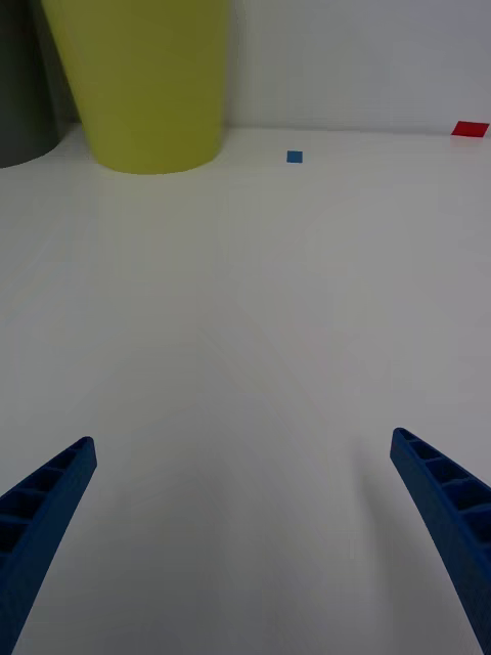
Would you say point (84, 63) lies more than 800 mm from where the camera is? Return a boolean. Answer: False
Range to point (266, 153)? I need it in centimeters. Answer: 50.3 cm.
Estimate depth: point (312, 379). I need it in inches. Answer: 9.3 in.
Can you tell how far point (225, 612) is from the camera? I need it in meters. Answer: 0.153 m.
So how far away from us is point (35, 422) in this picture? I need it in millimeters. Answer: 212 mm.
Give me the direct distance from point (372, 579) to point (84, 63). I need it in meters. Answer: 0.456 m.
